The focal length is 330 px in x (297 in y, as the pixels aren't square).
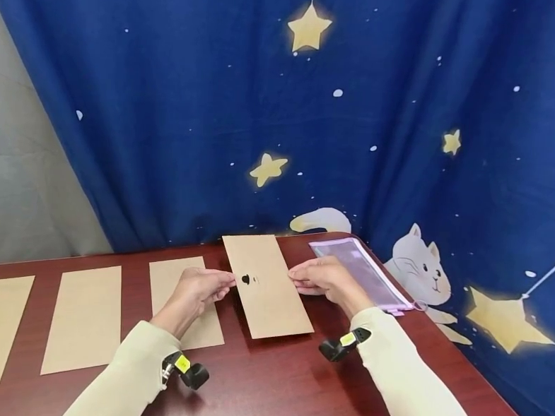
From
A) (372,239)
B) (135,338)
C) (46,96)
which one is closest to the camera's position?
(135,338)

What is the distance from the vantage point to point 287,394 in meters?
0.469

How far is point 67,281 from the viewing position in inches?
22.10

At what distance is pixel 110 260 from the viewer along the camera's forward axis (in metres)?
0.625

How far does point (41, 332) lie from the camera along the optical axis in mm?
462

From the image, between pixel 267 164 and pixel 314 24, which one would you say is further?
pixel 267 164

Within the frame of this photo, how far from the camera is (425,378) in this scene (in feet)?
1.358

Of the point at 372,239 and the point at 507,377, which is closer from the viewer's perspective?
the point at 507,377

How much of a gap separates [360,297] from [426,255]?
0.200 metres

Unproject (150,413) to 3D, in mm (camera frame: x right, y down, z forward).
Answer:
(-167, 303, 410)

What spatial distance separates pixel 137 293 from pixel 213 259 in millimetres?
173

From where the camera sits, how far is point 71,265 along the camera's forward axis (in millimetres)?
596

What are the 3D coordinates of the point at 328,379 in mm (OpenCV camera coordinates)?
(75, 285, 508)

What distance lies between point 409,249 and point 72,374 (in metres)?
0.618

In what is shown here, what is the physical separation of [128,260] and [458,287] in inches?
22.73

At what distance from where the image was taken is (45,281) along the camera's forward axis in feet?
1.799

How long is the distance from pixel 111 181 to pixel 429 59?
55.2 centimetres

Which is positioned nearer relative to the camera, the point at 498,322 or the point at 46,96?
the point at 46,96

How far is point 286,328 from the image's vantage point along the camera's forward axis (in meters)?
0.525

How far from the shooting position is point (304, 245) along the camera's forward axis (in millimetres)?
765

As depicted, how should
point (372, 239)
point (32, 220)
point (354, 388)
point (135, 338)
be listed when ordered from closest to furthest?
point (135, 338)
point (354, 388)
point (32, 220)
point (372, 239)

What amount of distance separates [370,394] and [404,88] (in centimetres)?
52.7

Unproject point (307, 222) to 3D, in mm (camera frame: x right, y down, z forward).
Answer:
(66, 38, 782)
